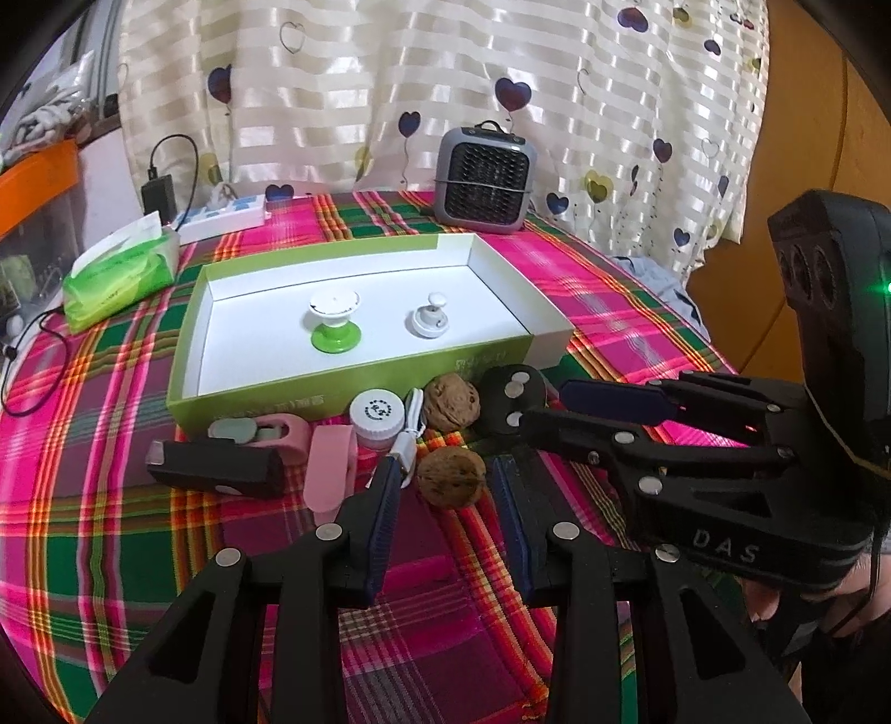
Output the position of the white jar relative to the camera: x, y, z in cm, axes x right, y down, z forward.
(-3.3, 1.7, 16.1)

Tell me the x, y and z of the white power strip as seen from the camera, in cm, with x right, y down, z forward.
(-27.5, -20.2, 32.4)

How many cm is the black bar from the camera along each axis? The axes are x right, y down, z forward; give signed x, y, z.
(-9.5, 3.8, 11.7)

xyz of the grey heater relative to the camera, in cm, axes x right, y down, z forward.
(4.7, -22.8, 36.3)

